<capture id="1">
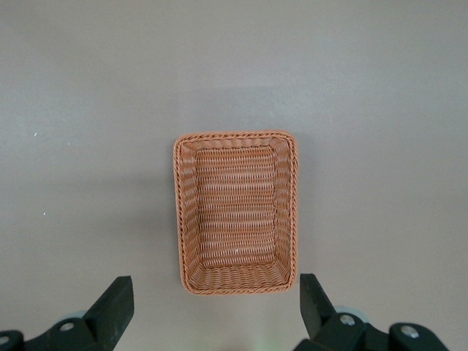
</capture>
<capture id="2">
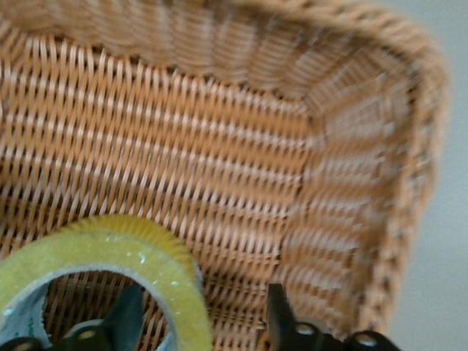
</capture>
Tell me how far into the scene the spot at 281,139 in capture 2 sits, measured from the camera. 8.0 inches
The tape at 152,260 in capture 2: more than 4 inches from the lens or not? yep
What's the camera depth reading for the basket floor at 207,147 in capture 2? 7.8 inches
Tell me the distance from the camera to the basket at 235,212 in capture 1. 25.1 inches
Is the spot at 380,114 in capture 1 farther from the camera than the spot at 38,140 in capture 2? yep
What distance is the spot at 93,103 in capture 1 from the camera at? 23.6 inches
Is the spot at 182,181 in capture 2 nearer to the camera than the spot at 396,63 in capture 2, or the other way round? the spot at 396,63 in capture 2
